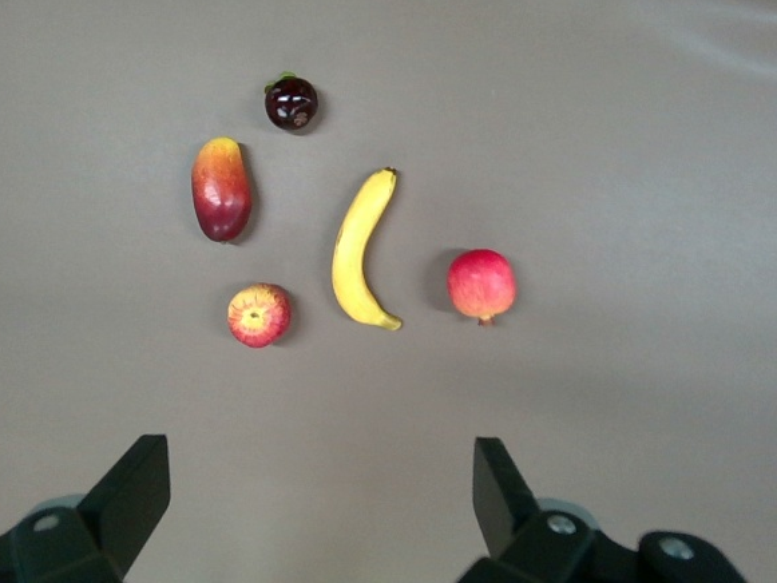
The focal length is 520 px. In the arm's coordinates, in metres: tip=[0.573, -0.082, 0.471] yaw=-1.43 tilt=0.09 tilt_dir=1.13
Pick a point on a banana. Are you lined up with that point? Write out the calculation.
Banana: pixel (353, 294)
Spot straight below the gripper: (374, 305)
Offset right in the image ≈ -0.023 m
Offset up in the image ≈ 0.014 m
Image right, in the arm's axes = (cos(yaw), sin(yaw)) = (cos(-1.43), sin(-1.43)) = (0.140, -0.990)
Image up, in the arm's axes = (-sin(yaw), cos(yaw)) = (0.990, 0.140)
Move = offset right × image right + offset up × image up = -0.023 × (0.140, -0.990) + 0.014 × (0.990, 0.140) = (0.011, 0.025) m
New position = tip + move = (0.573, -0.082) + (0.011, 0.025) = (0.584, -0.057) m
Length of the move = √(0.011² + 0.025²) = 0.027 m
Lined up (within 0.02 m)? 0.027 ≥ 0.02, so no
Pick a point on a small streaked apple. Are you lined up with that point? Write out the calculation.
Small streaked apple: pixel (258, 309)
Spot straight below the gripper: (374, 305)
Offset right in the image ≈ -0.129 m
Offset up in the image ≈ 0.001 m
Image right, in the arm's axes = (cos(yaw), sin(yaw)) = (cos(-1.43), sin(-1.43)) = (0.140, -0.990)
Image up, in the arm's axes = (-sin(yaw), cos(yaw)) = (0.990, 0.140)
Move = offset right × image right + offset up × image up = -0.129 × (0.140, -0.990) + 0.001 × (0.990, 0.140) = (-0.017, 0.128) m
New position = tip + move = (0.573, -0.082) + (-0.017, 0.128) = (0.556, 0.046) m
Length of the move = √((-0.017)² + 0.128²) = 0.129 m
Lined up (within 0.02 m)? 0.129 ≥ 0.02, so no
